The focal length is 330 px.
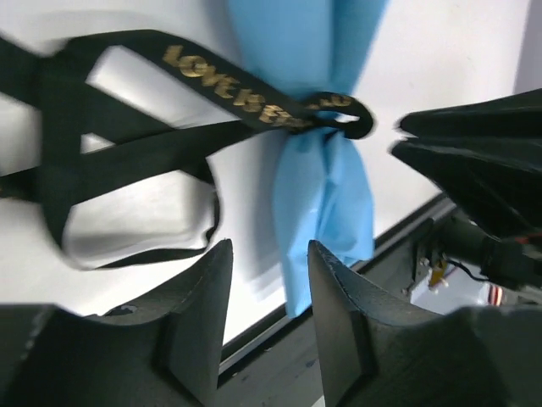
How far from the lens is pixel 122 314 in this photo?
0.225ft

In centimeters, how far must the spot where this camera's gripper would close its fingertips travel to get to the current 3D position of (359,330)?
8.9

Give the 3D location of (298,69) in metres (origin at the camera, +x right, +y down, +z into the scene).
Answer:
(0.014, -0.079, 0.187)

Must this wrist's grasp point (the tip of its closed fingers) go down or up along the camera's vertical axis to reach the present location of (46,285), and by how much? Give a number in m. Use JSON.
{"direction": "down", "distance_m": 0.024}

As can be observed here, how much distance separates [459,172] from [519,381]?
0.168 meters

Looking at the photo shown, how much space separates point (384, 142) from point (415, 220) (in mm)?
160

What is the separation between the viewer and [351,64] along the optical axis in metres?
0.205

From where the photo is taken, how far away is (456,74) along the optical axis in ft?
1.417

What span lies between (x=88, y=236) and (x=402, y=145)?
183 mm

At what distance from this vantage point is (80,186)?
175 mm

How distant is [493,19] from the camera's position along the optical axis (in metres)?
0.468

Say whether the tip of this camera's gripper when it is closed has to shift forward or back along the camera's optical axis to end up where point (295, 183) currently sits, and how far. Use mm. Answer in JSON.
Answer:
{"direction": "forward", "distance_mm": 84}

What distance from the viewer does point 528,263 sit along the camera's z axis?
41.9cm

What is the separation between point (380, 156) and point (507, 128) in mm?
200

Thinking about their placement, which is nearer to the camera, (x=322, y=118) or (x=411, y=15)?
(x=322, y=118)

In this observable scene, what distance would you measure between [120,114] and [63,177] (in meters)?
0.044

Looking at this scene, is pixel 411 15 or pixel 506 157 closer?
pixel 506 157

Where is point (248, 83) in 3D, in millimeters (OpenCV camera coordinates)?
(-12, -63, 166)

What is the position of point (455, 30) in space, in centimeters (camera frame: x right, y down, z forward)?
(22.3, -21.8, 40.3)

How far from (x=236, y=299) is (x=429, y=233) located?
34.2 cm

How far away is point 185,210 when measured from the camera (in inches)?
8.75

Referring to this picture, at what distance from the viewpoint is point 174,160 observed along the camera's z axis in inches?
8.04

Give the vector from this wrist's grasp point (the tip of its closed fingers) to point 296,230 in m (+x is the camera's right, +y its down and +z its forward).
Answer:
(0.019, -0.002, 0.090)

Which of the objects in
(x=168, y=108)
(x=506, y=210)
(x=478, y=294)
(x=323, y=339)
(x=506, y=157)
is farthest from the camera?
(x=478, y=294)

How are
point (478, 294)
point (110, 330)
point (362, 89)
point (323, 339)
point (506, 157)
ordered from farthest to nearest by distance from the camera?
point (478, 294), point (362, 89), point (506, 157), point (323, 339), point (110, 330)

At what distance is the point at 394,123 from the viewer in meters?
0.364
